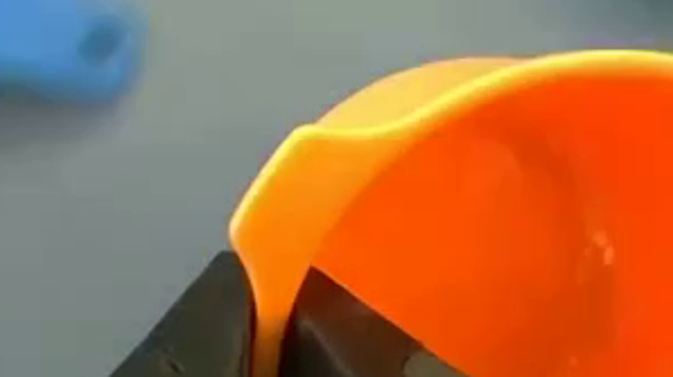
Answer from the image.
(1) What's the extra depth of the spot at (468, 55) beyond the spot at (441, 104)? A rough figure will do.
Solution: 7 in
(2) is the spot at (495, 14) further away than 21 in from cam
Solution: no
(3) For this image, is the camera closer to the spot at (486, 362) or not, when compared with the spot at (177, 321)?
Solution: no
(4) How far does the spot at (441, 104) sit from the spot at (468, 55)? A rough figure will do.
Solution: 7 in
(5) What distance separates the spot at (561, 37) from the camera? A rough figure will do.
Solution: 11 in
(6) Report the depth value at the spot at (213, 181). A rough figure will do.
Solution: 9 in
